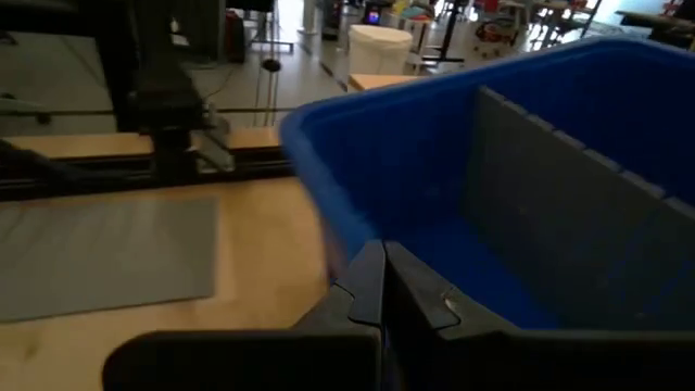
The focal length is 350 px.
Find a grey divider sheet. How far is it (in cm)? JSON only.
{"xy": [560, 212], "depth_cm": 31.0}
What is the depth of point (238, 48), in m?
3.278
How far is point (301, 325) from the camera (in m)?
0.060
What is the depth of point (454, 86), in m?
0.358
